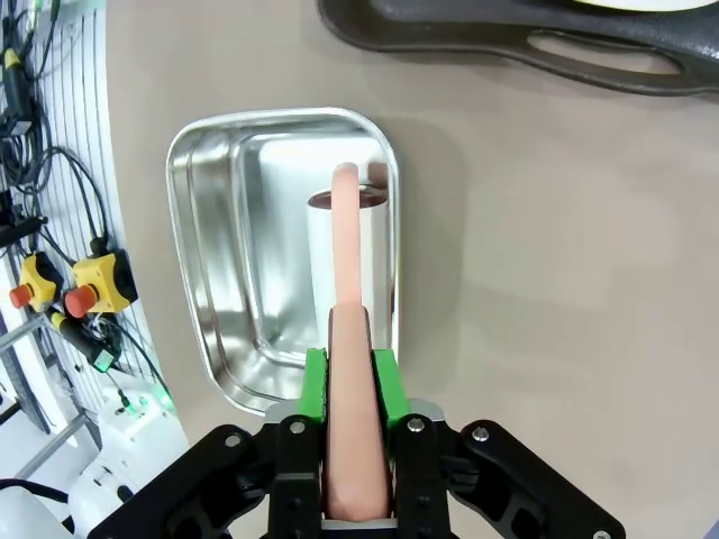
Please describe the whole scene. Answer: A black gripper with green pads holds a long salmon-pink object over a shiny metal tray that has a white cylinder in it. The tray sits on a beige table, with part of a black item with a looped handle at the top right. Off the left edge of the table are cables, yellow boxes with red buttons and some white equipment.
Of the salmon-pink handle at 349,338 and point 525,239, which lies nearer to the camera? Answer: The salmon-pink handle at 349,338
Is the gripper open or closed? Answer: The gripper is closed around a long salmon-pink object.
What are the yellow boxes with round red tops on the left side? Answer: They look like emergency stop buttons.
